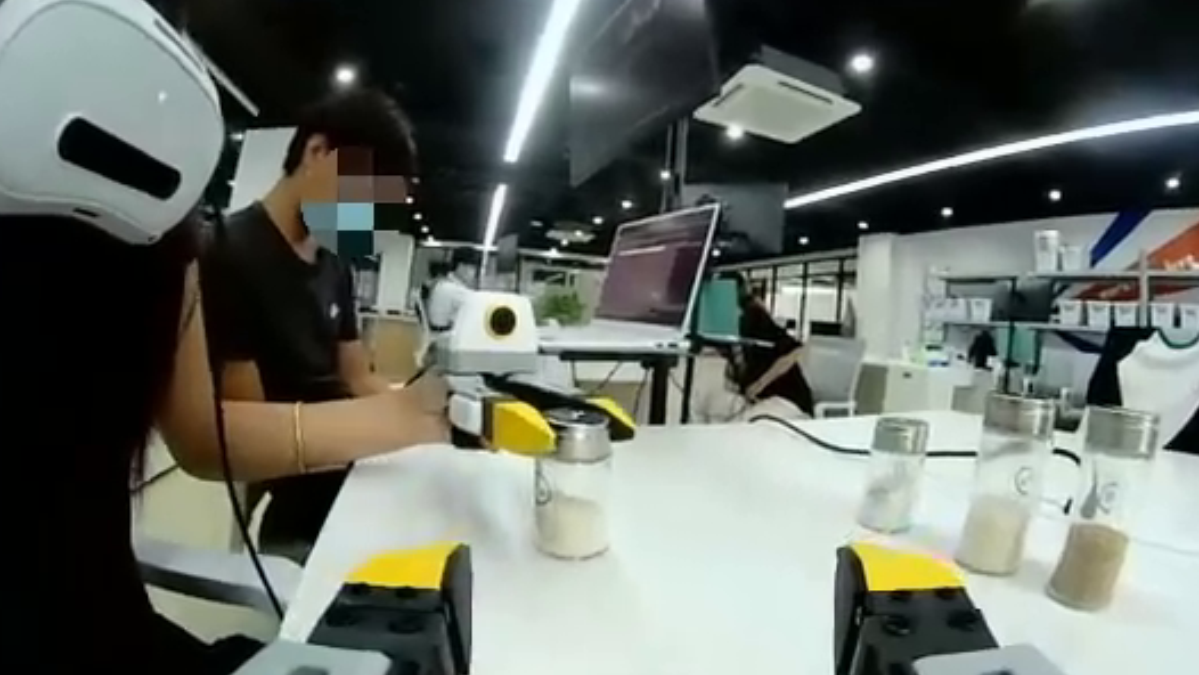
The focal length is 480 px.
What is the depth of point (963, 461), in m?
0.546
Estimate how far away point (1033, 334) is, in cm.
284.4
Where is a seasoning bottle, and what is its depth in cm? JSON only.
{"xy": [1015, 443], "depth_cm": 23.7}
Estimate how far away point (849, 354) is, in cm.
243.7
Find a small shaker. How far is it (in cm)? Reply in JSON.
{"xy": [575, 473], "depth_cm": 26.2}
